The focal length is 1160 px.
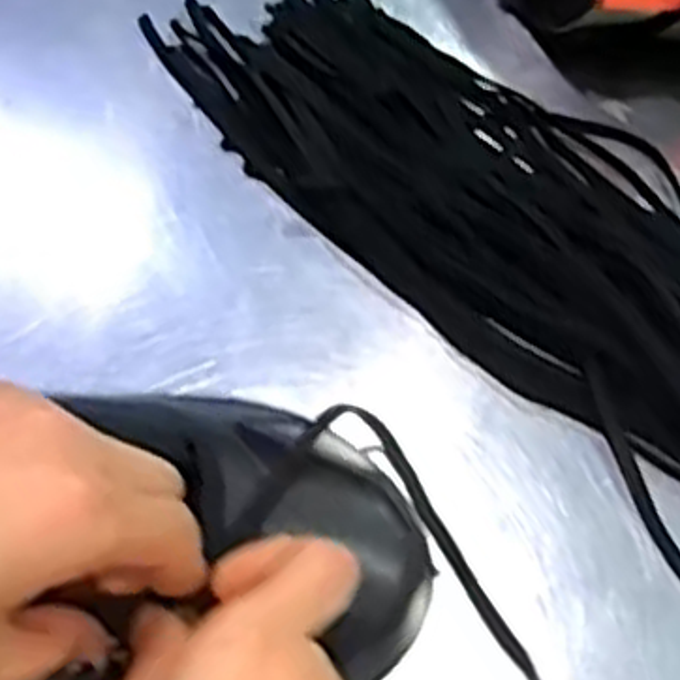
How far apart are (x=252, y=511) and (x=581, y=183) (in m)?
0.181

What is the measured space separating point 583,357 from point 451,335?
0.167ft

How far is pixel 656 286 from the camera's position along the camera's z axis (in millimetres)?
426

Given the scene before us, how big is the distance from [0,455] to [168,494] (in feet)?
0.170

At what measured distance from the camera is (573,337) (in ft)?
1.410

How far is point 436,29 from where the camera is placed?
504mm

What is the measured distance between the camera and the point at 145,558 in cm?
32.4

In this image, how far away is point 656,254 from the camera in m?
0.432

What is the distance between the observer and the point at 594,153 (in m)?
0.475

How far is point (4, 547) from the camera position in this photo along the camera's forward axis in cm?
28.8

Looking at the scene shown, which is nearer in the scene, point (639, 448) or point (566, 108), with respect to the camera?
point (639, 448)

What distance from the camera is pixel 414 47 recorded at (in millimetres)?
492

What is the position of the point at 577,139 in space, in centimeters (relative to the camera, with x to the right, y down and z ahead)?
(10.0, -8.4, 47.8)

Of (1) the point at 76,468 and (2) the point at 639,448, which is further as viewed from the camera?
(2) the point at 639,448

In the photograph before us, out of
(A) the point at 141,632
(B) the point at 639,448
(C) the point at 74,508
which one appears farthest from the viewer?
(B) the point at 639,448

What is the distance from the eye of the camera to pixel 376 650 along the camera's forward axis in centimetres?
39.4

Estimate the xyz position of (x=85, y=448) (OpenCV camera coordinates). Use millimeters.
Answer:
(-65, 27, 314)

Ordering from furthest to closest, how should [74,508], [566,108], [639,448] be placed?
[566,108] → [639,448] → [74,508]

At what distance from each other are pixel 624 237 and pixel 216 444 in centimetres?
17.1

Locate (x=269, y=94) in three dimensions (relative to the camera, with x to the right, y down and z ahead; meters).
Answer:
(-0.029, -0.102, 0.479)

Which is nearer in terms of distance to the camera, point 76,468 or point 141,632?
point 76,468

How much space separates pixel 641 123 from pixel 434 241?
109 millimetres

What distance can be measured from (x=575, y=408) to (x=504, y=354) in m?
0.033
